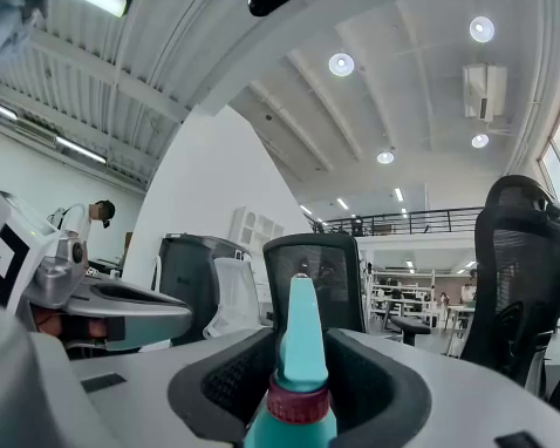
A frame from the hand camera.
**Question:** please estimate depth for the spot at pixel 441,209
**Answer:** 12.6 feet

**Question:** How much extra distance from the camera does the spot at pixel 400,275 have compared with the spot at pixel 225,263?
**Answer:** 11.2 feet

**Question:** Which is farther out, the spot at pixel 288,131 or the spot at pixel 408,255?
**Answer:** The spot at pixel 288,131

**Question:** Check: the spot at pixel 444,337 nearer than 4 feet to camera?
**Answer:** No

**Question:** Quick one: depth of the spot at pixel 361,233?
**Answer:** 17.3 feet

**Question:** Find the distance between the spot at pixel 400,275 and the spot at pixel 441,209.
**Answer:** 7.4 feet

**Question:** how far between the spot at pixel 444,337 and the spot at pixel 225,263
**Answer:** 14.5 feet

